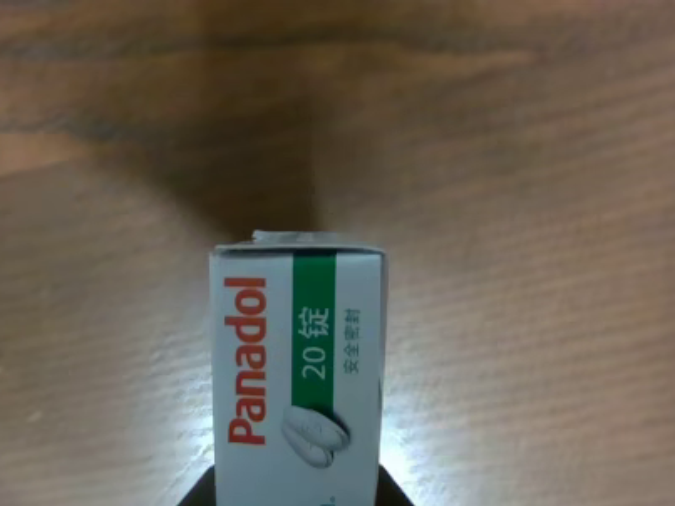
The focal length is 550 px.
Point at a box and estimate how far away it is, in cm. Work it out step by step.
Location: (300, 283)
Edge pixels: (213, 418), (379, 418)
Span in pixels = 379 − 213 = 166 px
True span ≈ 2.2 cm
Distance from the camera = focal length × true span / span in pixels = 550 × 2.2 / 166 = 7.3 cm
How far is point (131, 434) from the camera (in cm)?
16.2
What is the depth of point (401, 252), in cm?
14.8
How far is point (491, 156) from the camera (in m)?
0.141
